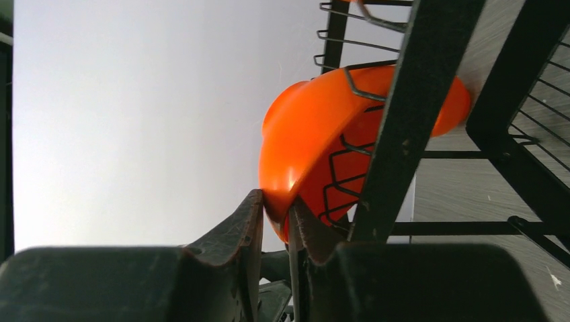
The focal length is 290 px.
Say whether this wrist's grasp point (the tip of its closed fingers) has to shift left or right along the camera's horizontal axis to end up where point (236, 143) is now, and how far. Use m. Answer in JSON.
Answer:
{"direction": "left", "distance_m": 0.104}

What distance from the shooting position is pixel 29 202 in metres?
0.680

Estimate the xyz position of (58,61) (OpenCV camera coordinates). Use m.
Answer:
(-0.514, -0.239, 0.662)

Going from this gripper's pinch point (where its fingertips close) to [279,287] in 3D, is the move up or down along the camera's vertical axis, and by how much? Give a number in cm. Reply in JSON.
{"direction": "down", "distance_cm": 9.3}

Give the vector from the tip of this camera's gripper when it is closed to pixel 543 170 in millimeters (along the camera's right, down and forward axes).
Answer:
(253, -13, 125)

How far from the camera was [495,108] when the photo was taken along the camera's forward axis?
319 millimetres

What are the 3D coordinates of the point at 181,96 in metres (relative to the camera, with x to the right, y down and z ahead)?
(-0.236, -0.161, 0.681)

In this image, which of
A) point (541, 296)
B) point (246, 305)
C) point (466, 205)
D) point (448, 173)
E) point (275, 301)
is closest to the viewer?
point (541, 296)

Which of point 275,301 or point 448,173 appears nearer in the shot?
point 275,301

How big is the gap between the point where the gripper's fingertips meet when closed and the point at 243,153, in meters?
0.552

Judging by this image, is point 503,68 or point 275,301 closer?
point 275,301

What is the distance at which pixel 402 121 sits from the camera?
0.097 meters

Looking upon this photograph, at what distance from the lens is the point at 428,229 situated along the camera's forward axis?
20.7 centimetres

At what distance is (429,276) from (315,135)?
92mm

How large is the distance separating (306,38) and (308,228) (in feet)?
2.190

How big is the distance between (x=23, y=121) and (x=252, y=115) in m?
0.532

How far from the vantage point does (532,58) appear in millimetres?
287

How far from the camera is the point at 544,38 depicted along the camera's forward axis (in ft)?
0.905

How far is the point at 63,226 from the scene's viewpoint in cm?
68.6

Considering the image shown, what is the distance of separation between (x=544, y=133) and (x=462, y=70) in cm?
20.8

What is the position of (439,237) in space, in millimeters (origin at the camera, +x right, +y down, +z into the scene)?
(282, 129, 516)

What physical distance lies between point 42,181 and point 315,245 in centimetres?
82.8

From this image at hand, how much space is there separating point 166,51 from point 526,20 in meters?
0.654

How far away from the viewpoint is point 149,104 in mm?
678

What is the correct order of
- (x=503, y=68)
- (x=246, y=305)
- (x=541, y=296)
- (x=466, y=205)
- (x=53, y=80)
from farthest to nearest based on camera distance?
1. (x=53, y=80)
2. (x=466, y=205)
3. (x=503, y=68)
4. (x=246, y=305)
5. (x=541, y=296)

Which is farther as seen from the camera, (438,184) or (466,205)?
(438,184)

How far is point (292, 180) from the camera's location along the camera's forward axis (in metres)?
0.122
